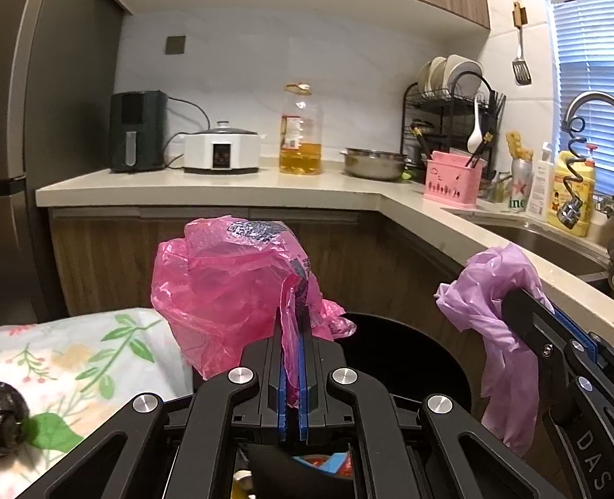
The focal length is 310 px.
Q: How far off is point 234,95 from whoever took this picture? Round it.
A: 112 centimeters
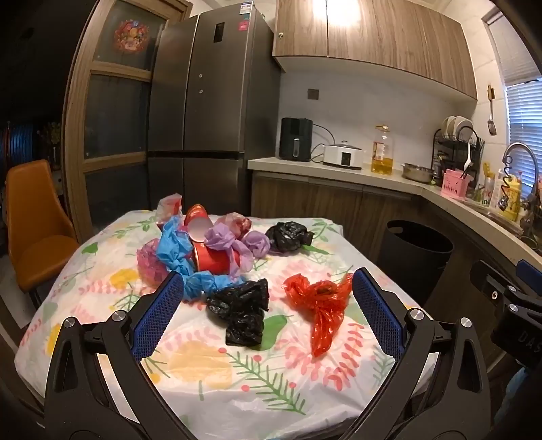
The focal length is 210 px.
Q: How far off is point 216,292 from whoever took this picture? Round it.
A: 28 centimeters
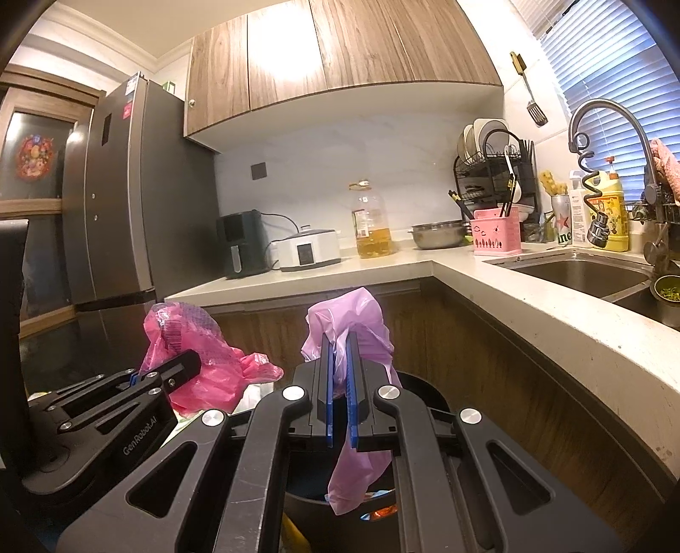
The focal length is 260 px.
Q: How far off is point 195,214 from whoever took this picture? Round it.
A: 112 centimeters
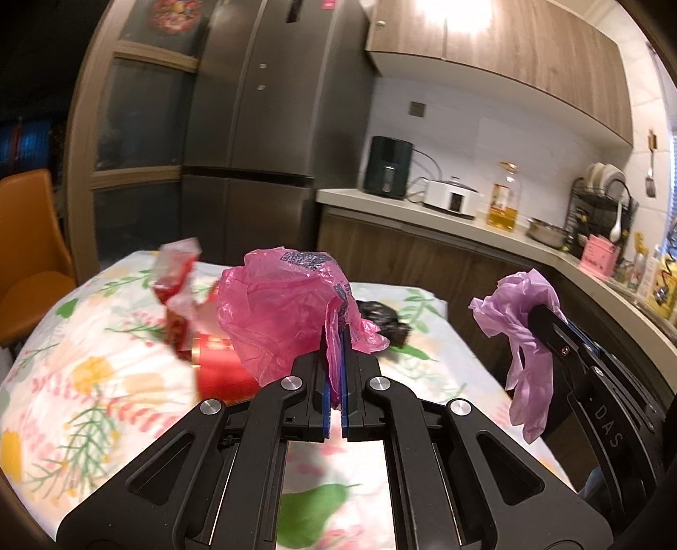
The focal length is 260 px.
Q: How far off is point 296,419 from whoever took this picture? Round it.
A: 7 centimeters
